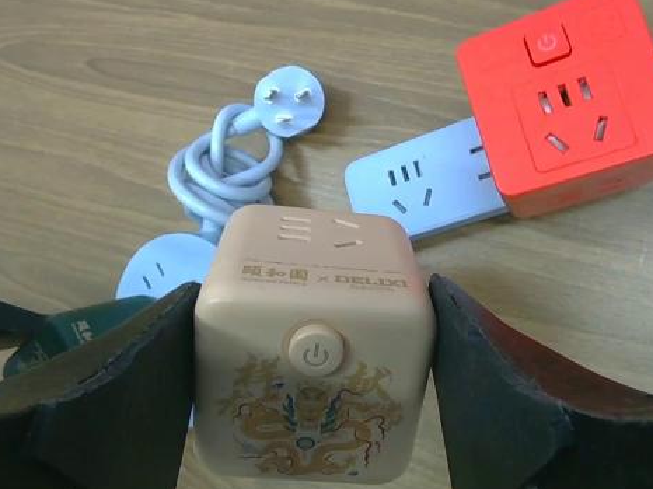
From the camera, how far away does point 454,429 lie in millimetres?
117

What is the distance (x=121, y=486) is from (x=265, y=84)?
8.87 inches

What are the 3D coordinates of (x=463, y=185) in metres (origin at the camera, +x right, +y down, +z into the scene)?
(0.061, -0.026, 0.245)

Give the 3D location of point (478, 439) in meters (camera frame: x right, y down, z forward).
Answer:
(0.027, 0.034, 0.098)

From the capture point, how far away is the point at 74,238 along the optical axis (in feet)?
1.20

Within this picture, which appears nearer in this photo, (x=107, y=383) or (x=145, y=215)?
(x=107, y=383)

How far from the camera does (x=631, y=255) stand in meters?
0.24

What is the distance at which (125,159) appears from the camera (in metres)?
0.36

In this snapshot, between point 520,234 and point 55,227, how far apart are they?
0.975 ft

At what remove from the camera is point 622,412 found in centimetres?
6.2

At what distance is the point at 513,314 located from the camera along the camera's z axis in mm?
259

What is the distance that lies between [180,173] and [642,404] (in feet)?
0.85

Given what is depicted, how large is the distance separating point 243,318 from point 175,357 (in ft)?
0.06

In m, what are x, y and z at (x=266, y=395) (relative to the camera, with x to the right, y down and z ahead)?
(-0.014, 0.035, 0.131)

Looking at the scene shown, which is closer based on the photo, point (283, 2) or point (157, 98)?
point (283, 2)

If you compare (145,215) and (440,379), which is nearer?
(440,379)

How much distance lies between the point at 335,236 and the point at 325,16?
203 mm

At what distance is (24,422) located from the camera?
0.07 meters

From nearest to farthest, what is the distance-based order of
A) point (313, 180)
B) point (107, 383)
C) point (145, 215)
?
1. point (107, 383)
2. point (313, 180)
3. point (145, 215)

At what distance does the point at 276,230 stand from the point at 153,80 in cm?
24.6

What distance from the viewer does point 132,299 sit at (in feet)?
0.96

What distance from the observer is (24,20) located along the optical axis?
0.40 metres

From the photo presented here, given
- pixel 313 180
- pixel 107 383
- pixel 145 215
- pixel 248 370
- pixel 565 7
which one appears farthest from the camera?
pixel 145 215
